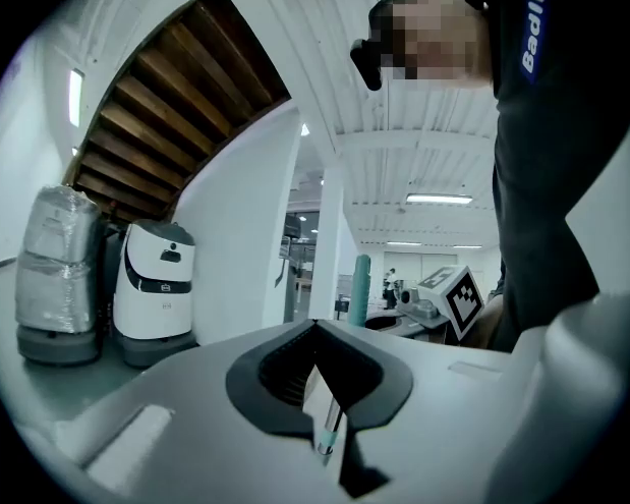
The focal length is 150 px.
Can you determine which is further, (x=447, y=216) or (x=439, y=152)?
(x=447, y=216)

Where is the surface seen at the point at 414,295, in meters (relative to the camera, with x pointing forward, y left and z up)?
(0.207, -0.152, -0.068)

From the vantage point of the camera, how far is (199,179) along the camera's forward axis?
1.487 m

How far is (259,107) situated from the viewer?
3.540 ft

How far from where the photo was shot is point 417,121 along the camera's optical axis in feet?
3.880

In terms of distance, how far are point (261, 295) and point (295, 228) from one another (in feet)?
4.970

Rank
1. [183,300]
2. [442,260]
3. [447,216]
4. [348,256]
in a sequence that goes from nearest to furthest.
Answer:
[183,300]
[447,216]
[442,260]
[348,256]

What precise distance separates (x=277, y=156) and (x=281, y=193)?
1.305 ft

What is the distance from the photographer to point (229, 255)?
3.466 feet

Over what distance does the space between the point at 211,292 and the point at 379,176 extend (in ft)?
9.148

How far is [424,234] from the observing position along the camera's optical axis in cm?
420.2

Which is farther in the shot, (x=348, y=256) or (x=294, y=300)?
(x=348, y=256)

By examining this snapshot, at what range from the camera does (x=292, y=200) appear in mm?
6243

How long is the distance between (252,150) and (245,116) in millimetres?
344

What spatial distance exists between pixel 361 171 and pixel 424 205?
1805 millimetres

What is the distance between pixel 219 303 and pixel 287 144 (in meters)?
1.387

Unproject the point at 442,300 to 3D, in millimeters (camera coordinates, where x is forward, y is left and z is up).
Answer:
(158, -161, -63)

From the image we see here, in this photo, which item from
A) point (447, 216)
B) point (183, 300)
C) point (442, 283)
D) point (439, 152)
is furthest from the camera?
point (447, 216)

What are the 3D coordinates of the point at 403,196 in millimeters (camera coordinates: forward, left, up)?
(2725, -1786, 1114)

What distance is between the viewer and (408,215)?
3.428 meters

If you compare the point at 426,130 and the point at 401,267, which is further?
the point at 401,267

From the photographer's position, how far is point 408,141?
1.317m

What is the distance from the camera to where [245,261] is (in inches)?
39.14
